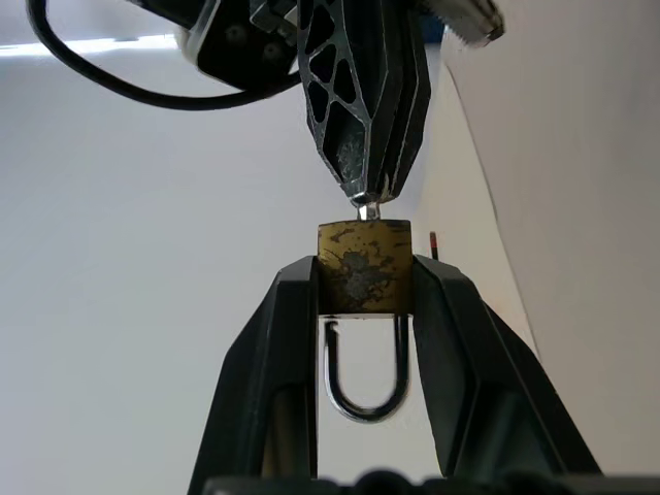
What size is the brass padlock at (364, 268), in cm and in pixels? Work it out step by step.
Physical size ≈ 2.1 cm
Edges: (364, 221), (364, 312)
Size in the image = 312 − 221 = 91 px
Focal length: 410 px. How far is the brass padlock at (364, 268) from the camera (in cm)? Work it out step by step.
Depth = focal length × physical size / size in the image = 410 × 2.1 / 91 = 9.5 cm
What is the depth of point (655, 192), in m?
0.18
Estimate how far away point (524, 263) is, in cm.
33.3
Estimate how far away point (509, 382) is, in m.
0.06
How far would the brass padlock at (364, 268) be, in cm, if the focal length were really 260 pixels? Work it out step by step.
Depth = focal length × physical size / size in the image = 260 × 2.1 / 91 = 6.0 cm
